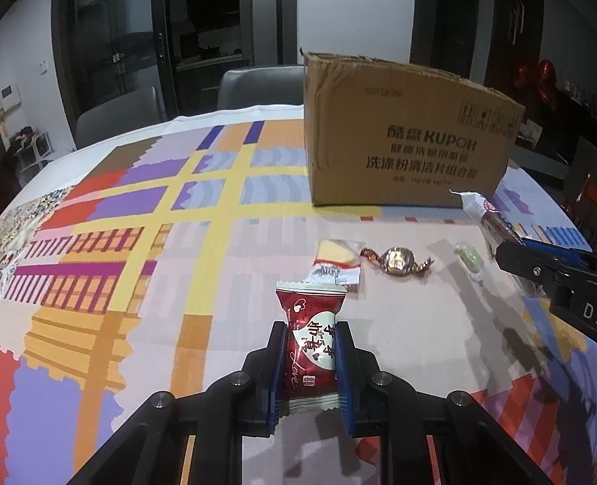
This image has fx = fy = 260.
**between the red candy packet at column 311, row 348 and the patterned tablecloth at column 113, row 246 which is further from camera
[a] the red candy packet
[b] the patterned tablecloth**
[b]

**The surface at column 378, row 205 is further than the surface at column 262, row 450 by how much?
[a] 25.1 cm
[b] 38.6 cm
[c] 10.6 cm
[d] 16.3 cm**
[d]

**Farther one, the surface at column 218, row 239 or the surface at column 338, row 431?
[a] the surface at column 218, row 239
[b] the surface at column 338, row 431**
[a]

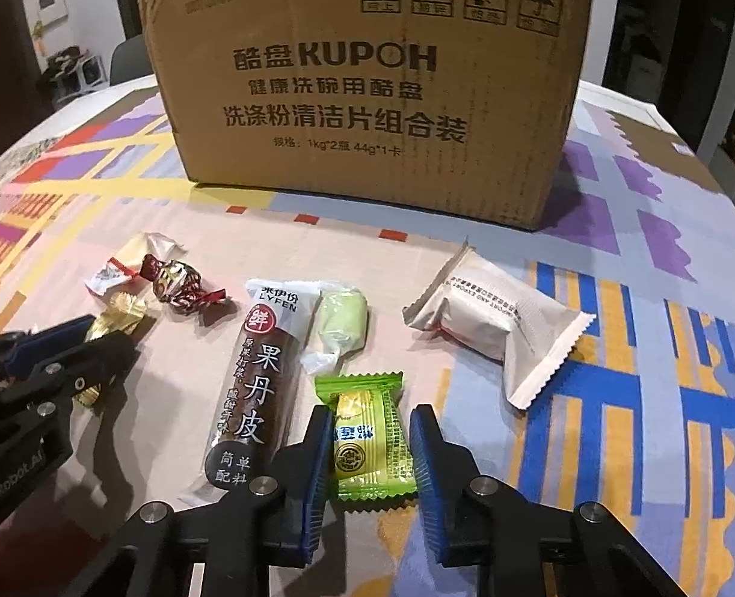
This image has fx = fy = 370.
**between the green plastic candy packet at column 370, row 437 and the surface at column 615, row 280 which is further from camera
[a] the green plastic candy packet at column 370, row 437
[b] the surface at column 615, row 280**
[b]

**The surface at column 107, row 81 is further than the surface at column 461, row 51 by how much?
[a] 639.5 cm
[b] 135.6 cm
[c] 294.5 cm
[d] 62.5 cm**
[b]

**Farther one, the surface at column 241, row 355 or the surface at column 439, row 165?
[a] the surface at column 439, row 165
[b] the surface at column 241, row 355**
[a]

